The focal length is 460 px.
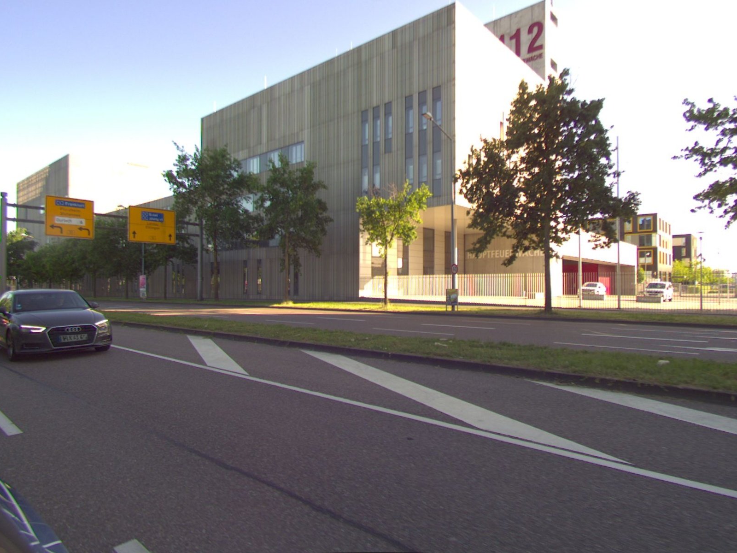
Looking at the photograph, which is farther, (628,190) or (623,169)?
(628,190)

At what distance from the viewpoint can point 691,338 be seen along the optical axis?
1185 cm

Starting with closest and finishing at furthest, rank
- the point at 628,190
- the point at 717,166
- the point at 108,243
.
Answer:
the point at 717,166
the point at 628,190
the point at 108,243

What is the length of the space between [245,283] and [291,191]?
62.0ft

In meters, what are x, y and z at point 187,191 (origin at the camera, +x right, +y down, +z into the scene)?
(-16.44, -7.49, 42.20)

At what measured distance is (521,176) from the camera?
23187 mm

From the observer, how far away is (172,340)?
1212 cm

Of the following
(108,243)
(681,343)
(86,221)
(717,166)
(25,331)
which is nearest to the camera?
(25,331)

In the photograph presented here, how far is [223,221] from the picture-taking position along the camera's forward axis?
39.7 meters

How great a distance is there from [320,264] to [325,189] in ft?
27.3

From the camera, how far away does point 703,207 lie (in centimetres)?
1761

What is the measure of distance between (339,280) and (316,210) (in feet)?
29.9

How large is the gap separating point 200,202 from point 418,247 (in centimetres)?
2121

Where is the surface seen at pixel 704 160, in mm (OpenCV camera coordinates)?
(12326, -4125, 16554)

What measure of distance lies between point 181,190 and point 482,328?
116 feet

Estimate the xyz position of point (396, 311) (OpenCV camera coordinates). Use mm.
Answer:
(1616, 1951, 26606)

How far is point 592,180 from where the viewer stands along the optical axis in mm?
19463

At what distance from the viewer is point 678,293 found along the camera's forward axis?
23.9 meters

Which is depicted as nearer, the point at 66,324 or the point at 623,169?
the point at 66,324

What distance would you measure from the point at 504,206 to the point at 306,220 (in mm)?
17599

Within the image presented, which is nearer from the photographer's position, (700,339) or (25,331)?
(25,331)

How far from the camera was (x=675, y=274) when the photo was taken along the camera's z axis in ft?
78.9

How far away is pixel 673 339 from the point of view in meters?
11.8
